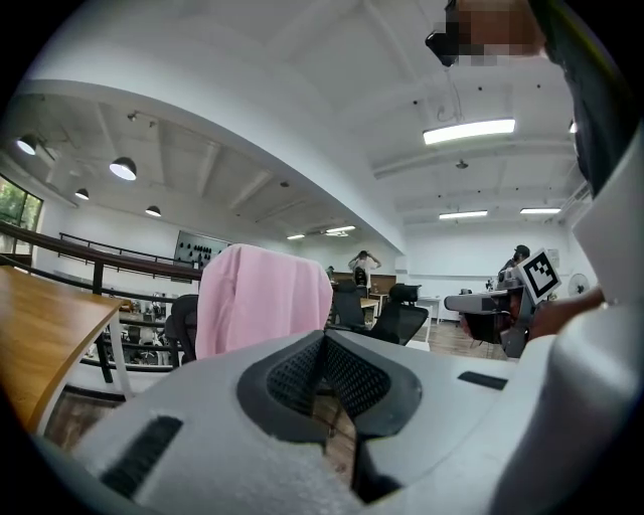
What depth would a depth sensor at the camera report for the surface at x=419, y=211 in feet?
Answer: I'd estimate 13.4 feet.
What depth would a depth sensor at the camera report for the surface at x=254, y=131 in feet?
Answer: I'd estimate 3.8 feet.
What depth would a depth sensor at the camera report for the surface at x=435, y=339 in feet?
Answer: I'd estimate 9.2 feet.
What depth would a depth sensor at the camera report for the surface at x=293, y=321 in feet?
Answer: I'd estimate 1.3 feet.
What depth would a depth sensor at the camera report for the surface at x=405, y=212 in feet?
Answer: I'd estimate 14.1 feet.
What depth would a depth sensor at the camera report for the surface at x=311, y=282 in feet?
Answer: I'd estimate 1.4 feet.
